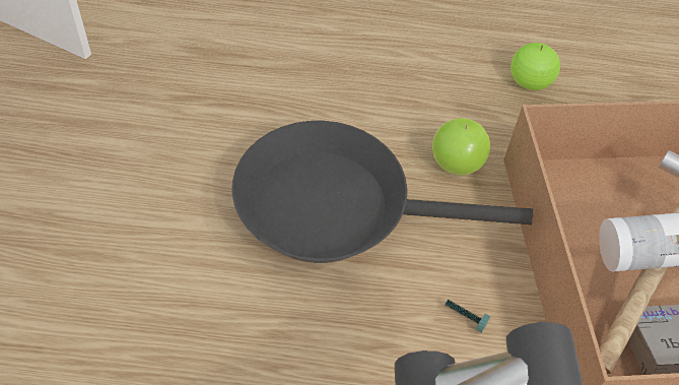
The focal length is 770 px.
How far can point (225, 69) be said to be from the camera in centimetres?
124.7

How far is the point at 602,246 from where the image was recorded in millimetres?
965

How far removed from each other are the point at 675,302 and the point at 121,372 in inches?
28.10

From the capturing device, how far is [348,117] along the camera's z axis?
119.8cm

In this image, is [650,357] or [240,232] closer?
[650,357]

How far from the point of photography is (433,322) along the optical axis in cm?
99.3

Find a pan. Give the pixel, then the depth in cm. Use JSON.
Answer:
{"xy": [334, 193], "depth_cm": 110.3}

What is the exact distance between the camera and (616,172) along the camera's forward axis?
1153 millimetres

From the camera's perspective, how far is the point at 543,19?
1.358 metres

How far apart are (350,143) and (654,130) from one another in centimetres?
44.0

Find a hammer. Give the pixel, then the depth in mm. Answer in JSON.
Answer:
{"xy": [653, 275], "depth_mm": 963}

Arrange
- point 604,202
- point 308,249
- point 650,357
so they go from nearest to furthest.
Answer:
point 650,357 → point 308,249 → point 604,202

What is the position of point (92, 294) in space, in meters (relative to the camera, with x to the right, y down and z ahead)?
(-0.316, 0.130, 0.993)

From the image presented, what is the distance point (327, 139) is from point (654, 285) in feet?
1.587

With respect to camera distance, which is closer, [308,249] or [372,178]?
[308,249]

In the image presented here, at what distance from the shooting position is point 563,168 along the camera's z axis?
1.153 m

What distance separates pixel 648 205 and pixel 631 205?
0.024 m

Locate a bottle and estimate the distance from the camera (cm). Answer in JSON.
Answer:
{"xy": [666, 240], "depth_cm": 91.4}

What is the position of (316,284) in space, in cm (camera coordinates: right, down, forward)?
(-3.1, 12.1, 101.7)

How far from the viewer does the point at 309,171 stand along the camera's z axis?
1.125 m
